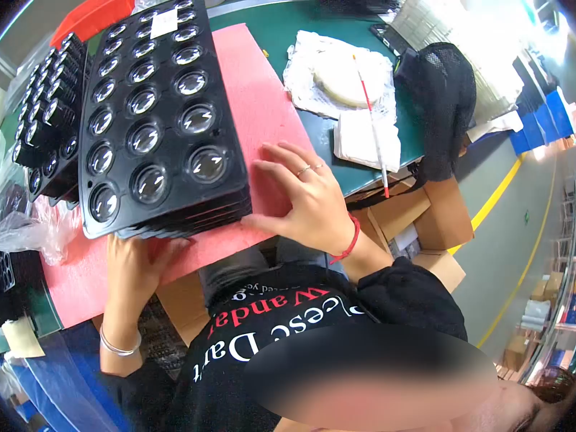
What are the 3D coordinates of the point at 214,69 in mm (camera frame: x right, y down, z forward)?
(-42, -84, 102)

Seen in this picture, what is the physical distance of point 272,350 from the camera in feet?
0.728

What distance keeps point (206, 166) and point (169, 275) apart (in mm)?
200

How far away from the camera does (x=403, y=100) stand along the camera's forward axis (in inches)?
12.33

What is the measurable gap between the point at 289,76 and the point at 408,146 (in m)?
0.235

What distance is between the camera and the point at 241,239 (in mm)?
263

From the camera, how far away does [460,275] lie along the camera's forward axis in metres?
0.731

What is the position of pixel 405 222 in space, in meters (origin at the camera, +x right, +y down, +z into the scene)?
(0.516, 0.032, 0.876)

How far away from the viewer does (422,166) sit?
1.164 feet

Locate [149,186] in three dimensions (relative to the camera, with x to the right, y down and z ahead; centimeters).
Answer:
(-6.8, -1.4, 9.2)

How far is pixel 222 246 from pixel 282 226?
0.257ft

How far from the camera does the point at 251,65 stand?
280 millimetres

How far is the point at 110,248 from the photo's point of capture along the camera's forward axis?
0.620 feet

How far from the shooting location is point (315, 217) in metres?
0.237

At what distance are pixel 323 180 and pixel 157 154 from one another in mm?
183

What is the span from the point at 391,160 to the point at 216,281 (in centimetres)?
46.3

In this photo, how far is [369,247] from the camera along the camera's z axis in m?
0.307
